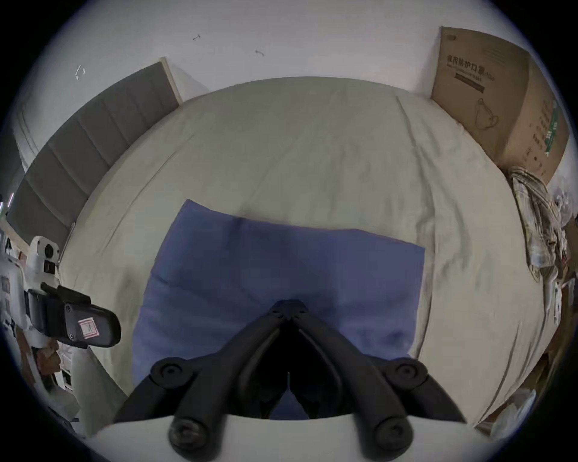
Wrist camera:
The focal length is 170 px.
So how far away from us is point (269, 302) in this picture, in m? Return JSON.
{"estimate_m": 0.136}
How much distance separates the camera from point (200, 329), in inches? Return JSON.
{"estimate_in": 5.1}
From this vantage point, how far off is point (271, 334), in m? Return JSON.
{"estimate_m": 0.071}
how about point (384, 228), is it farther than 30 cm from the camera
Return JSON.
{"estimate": false}
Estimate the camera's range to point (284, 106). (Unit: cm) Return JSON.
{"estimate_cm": 36.2}
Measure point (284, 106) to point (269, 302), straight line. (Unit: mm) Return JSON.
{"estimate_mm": 440}
